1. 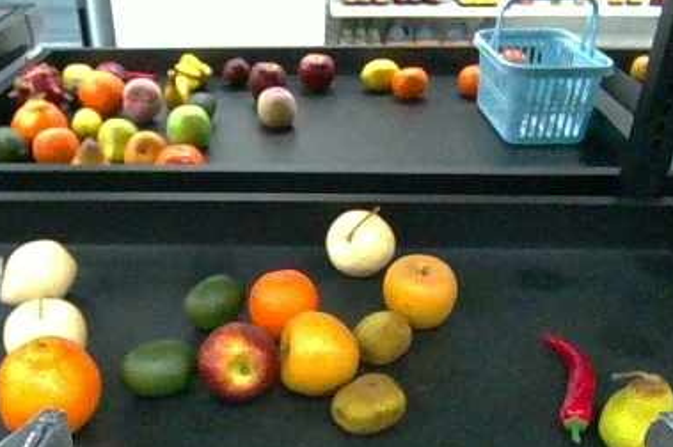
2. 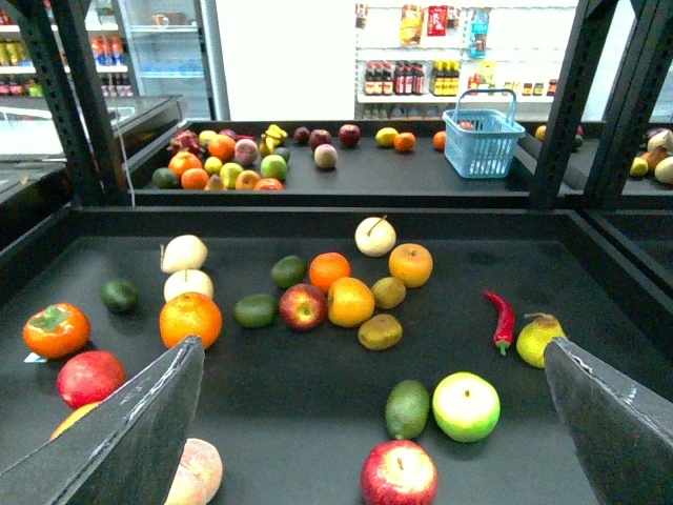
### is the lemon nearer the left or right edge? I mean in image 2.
right

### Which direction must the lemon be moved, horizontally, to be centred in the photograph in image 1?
left

